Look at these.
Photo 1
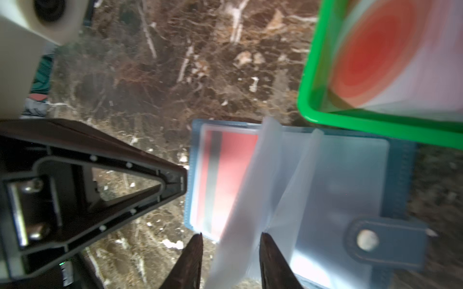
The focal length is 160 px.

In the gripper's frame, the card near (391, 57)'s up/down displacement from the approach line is 8.9 centimeters up.
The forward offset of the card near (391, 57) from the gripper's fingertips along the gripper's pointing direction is 1.9 centimeters.
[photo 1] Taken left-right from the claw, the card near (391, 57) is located 7.1 centimeters right.
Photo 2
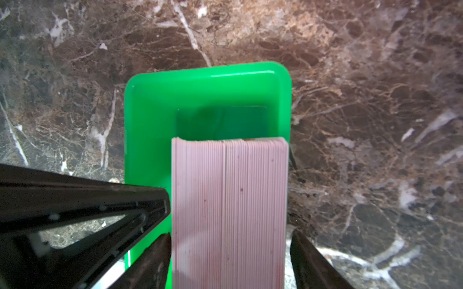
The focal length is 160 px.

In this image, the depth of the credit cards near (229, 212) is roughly 7.5 centimeters.
